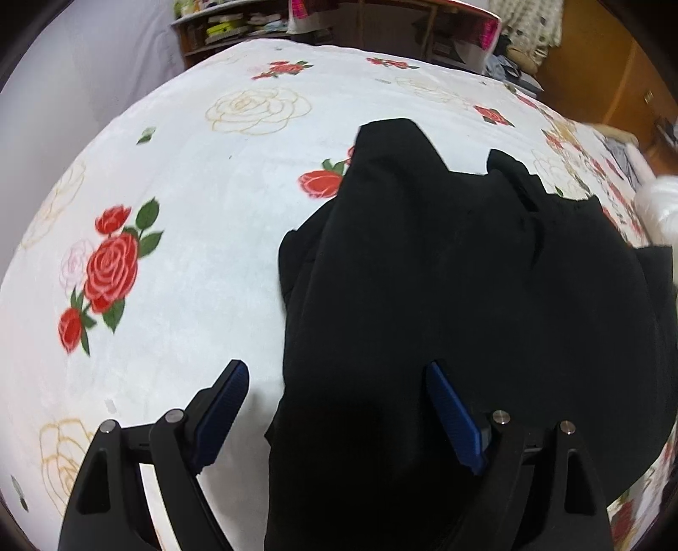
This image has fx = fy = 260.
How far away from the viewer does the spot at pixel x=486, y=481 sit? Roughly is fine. roughly 4 centimeters
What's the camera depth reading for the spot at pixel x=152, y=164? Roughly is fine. roughly 26 centimeters
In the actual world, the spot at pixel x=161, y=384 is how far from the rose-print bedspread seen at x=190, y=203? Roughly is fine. roughly 19 centimeters
